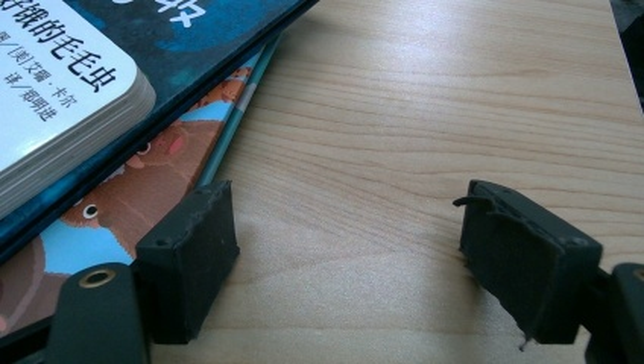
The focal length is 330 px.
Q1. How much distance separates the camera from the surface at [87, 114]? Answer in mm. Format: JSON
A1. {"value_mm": 81}

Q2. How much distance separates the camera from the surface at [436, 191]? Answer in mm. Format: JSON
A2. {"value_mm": 113}

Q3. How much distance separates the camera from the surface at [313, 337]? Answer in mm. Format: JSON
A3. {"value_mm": 91}

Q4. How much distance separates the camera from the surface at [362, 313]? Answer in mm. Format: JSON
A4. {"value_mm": 94}

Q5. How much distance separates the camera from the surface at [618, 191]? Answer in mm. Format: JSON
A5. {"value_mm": 112}

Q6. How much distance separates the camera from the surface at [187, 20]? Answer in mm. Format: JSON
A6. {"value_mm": 115}

